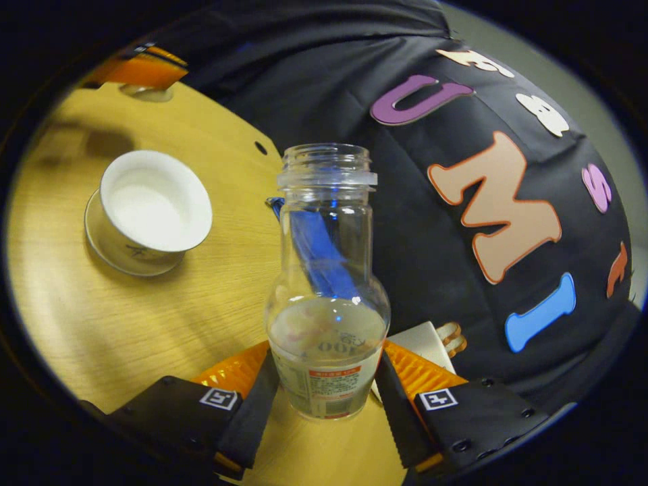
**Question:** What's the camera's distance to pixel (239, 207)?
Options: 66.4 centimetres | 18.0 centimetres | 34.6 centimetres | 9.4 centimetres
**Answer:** 34.6 centimetres

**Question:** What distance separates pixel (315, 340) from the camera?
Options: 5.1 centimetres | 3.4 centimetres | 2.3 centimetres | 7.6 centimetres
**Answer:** 7.6 centimetres

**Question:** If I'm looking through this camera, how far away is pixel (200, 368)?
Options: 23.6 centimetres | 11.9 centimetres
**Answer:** 11.9 centimetres

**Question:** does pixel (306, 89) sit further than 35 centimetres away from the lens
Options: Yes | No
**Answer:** Yes

